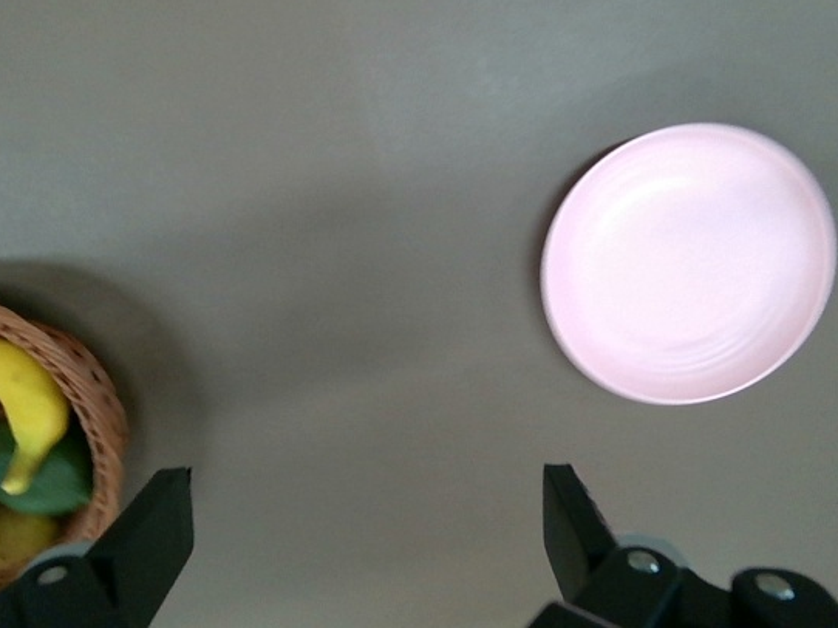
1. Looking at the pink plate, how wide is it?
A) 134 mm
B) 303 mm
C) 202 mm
C)
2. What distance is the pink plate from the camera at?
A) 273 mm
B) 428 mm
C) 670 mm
B)
